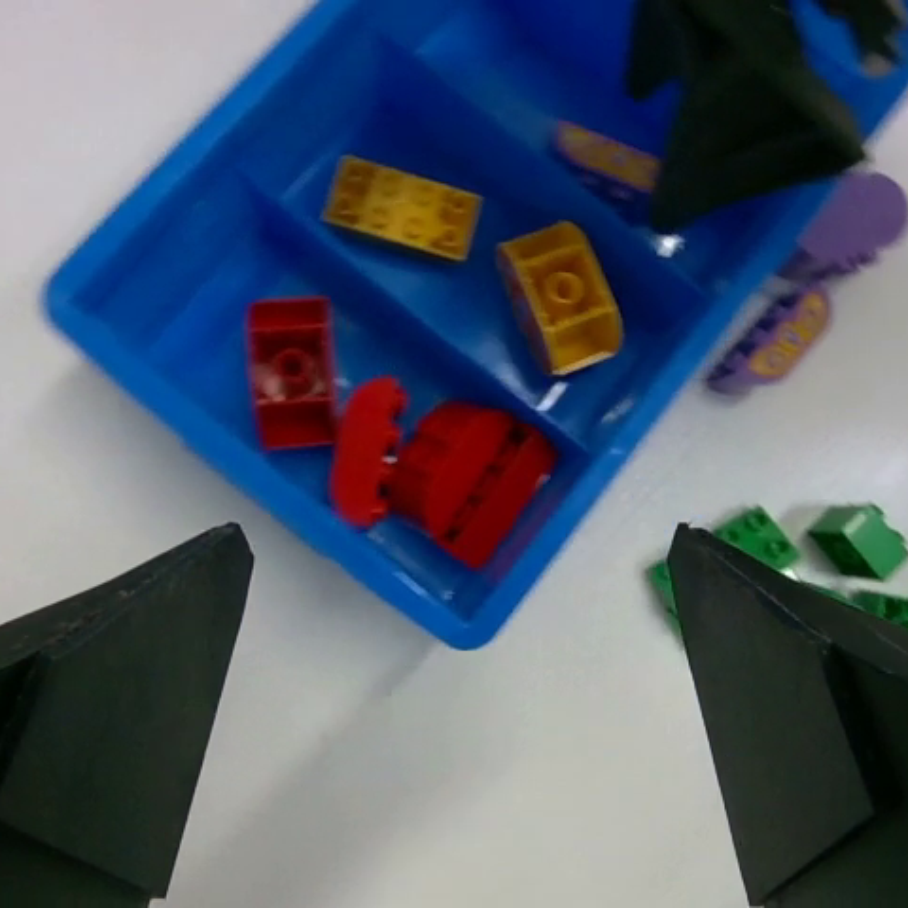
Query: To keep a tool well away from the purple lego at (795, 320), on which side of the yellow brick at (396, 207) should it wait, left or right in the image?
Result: Left
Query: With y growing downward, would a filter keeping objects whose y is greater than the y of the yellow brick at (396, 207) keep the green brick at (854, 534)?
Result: Yes
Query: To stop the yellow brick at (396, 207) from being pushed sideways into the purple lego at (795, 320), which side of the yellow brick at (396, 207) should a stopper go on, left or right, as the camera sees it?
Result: Right
